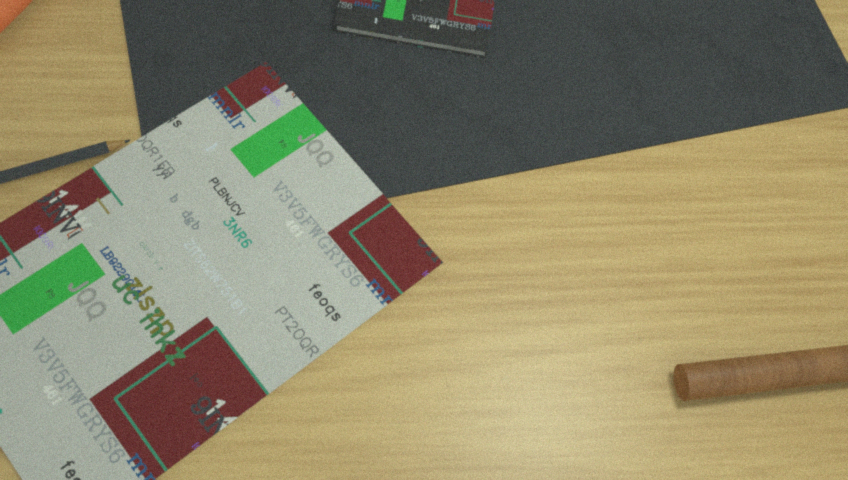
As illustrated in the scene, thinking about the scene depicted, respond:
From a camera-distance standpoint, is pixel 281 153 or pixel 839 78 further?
pixel 839 78

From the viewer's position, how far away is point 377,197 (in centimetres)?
63.4

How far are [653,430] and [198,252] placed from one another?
0.331m

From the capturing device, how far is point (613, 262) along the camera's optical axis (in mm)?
633

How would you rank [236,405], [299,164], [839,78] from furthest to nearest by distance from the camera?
[839,78] > [299,164] > [236,405]

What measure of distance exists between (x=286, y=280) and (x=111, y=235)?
0.125m

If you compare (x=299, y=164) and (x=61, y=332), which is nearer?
(x=61, y=332)

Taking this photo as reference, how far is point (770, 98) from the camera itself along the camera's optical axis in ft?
2.299

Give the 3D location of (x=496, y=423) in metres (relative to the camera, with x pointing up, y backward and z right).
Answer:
(-0.121, -0.578, 0.048)

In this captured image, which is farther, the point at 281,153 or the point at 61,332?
the point at 281,153

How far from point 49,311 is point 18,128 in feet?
0.479

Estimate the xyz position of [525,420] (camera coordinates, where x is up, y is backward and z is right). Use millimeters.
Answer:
(-119, -581, 67)

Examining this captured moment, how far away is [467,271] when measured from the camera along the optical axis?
2.034 ft

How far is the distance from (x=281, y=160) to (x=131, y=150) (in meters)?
0.107

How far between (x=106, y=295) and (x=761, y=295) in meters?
0.458

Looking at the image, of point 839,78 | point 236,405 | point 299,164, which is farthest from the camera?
point 839,78

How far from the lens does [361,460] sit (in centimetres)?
56.1

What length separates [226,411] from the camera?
0.563m

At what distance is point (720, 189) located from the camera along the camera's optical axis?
2.183ft

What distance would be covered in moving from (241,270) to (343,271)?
2.74 inches

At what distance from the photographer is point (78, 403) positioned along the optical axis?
55.7 cm

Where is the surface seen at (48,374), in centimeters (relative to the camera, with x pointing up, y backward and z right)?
(-8.6, -56.3, -24.1)

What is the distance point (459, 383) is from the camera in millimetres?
587
